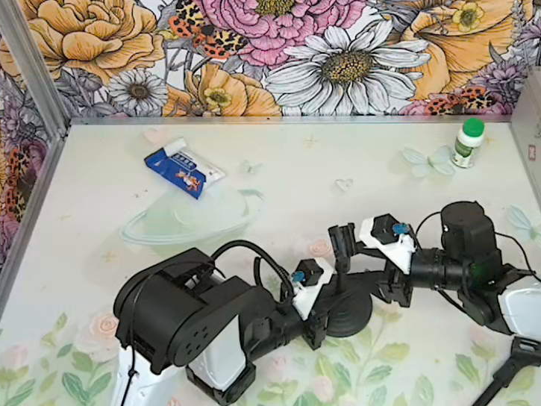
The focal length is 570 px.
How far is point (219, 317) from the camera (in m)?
0.626
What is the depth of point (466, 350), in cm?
91.5
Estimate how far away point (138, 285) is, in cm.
58.6
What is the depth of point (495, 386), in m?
0.860
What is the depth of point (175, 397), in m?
0.856
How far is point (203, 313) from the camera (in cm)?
57.5
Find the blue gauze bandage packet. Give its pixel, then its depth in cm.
(192, 175), 109.7 cm
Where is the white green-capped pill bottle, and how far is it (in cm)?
(470, 136), 109.6 cm
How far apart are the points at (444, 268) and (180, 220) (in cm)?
52.1
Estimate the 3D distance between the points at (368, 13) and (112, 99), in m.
0.588
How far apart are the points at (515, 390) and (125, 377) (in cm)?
58.5
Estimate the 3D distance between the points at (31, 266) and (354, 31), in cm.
74.4
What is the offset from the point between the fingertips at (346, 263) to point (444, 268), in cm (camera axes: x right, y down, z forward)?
13.0, -0.6, -8.0
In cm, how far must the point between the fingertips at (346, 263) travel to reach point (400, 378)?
20.3
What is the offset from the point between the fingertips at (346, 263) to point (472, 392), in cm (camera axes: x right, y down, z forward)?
19.4, 19.9, 0.6
